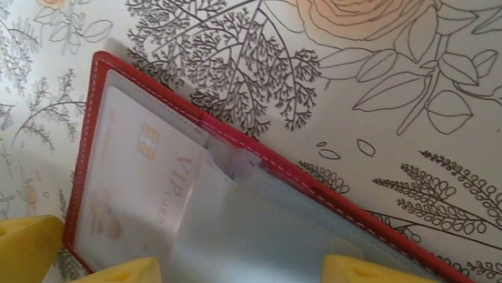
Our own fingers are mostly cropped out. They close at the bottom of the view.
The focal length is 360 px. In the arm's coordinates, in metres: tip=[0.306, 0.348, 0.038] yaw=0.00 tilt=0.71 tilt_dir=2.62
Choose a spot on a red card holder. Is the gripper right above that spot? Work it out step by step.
Red card holder: at (105, 64)
Where the gripper would land: (271, 252)
Gap right in the picture ~ -0.073 m
Gap up in the picture ~ 0.060 m
Picture right, in the arm's axes = (cos(yaw), sin(yaw)) = (cos(0.00), sin(0.00)) = (1.000, 0.000)
Picture up, in the arm's axes = (-sin(yaw), cos(yaw)) = (0.000, 1.000)
Move = gap right * picture right + gap up * picture up = -0.073 * (1.000, 0.000) + 0.060 * (0.000, 1.000) = (-0.073, 0.060) m
Target = tip + move = (0.306, 0.348) + (-0.073, 0.060) = (0.233, 0.408) m
Distance to move = sqrt((-0.073)**2 + 0.060**2) = 0.094 m
Lined up (within 0.02 m)? 0.094 >= 0.02, so no
